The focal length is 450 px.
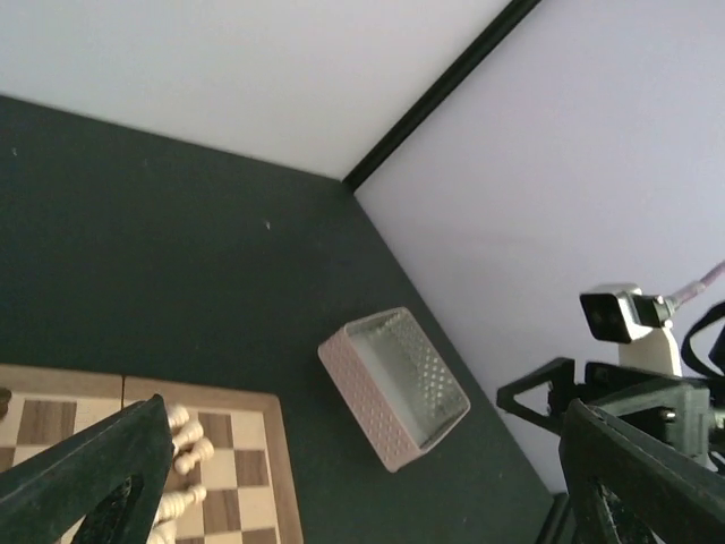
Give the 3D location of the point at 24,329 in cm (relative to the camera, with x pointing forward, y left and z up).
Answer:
(33.1, 25.6, -4.1)

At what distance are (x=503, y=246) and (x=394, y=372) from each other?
0.338 m

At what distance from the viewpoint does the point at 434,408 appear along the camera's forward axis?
0.642m

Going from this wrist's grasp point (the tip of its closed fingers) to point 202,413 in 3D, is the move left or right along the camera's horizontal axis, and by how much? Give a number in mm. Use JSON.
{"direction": "left", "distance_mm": 133}

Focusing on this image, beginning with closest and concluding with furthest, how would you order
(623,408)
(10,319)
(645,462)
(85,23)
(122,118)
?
(645,462) → (623,408) → (10,319) → (85,23) → (122,118)

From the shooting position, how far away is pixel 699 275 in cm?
65.8

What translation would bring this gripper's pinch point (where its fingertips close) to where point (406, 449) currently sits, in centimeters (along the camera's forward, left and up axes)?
(39.3, -4.5, -15.9)

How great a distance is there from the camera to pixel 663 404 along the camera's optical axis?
27.2 centimetres

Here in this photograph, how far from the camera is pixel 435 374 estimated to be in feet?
2.132

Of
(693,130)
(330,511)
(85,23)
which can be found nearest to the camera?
(330,511)

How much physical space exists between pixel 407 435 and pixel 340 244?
1.209 feet

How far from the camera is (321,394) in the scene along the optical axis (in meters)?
0.505

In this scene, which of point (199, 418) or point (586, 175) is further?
point (586, 175)

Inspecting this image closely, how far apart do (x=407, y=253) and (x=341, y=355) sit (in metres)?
0.441

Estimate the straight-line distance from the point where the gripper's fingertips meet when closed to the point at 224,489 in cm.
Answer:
29.3

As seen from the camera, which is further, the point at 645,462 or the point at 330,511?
the point at 330,511

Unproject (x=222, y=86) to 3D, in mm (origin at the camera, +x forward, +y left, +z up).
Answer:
(627, 201, 266)

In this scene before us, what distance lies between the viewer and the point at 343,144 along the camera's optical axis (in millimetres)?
888

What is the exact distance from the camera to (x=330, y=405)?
505mm

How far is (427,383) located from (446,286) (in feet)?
0.896

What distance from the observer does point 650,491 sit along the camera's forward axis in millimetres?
66

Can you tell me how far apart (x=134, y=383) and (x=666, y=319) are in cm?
39.7

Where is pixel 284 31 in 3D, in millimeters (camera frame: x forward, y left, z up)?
(603, 109, 332)

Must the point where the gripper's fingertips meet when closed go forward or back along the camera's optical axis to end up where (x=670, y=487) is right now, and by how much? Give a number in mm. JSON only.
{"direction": "back", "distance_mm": 34}

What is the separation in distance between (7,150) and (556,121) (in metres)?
0.768

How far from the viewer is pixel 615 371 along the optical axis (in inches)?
13.04

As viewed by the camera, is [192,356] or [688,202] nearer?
[192,356]
